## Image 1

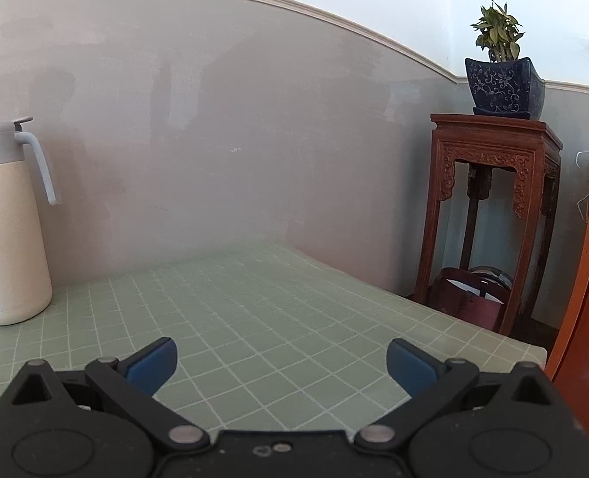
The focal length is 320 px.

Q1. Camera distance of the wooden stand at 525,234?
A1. roughly 57.0 cm

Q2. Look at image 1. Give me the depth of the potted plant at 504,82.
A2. roughly 59.5 cm

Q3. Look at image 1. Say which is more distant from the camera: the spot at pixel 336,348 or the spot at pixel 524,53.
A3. the spot at pixel 524,53

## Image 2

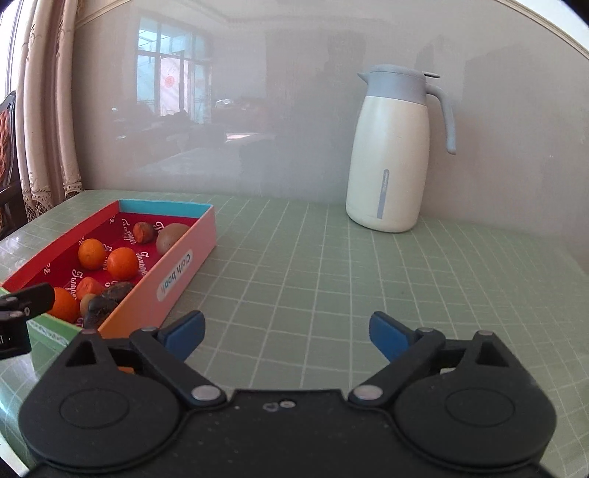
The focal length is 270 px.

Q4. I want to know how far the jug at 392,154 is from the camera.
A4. roughly 35.9 cm

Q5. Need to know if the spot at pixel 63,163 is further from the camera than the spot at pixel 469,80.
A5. yes

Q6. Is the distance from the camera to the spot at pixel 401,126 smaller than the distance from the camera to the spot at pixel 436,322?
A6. no

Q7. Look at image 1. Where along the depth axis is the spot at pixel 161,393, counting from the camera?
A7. roughly 23.3 cm

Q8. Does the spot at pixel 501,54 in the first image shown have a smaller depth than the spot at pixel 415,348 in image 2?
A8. no

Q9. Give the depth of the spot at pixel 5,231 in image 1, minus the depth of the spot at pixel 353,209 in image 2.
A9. -15.5 cm

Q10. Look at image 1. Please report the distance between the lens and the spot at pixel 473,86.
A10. roughly 67.2 cm

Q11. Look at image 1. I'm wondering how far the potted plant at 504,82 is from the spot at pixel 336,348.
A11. roughly 73.7 cm

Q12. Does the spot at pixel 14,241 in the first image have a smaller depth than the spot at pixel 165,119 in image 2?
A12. yes

